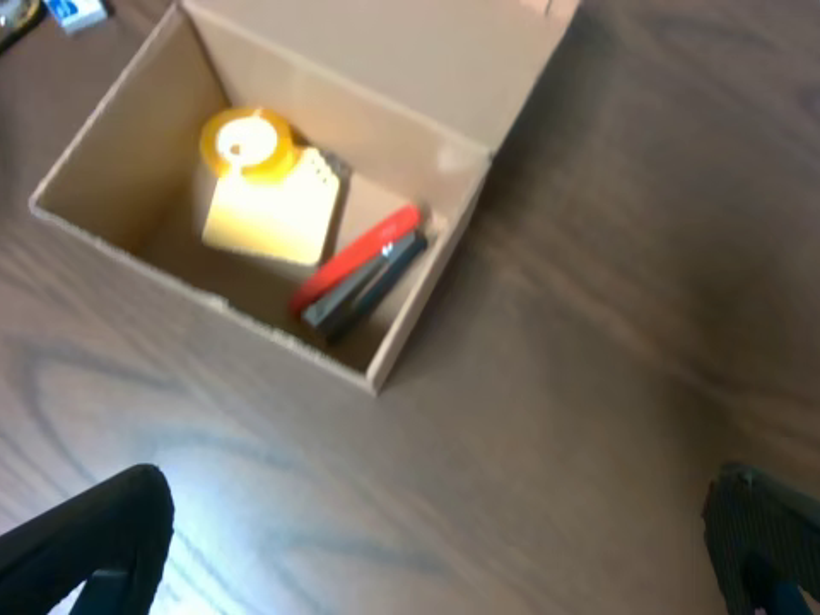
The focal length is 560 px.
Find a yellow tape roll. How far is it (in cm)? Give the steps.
Location: (250, 147)
Edges: (200, 145), (292, 145)
Size in pixels = 292 - 200 = 92 px
True size ≈ 5.8 cm
Distance from the camera = focal length * true size / size in pixels = 560 * 5.8 / 92 = 35.3 cm
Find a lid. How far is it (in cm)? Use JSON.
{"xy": [446, 53], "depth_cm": 30.5}
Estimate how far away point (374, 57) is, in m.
0.301
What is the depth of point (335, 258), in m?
0.349
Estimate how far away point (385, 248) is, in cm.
35.2
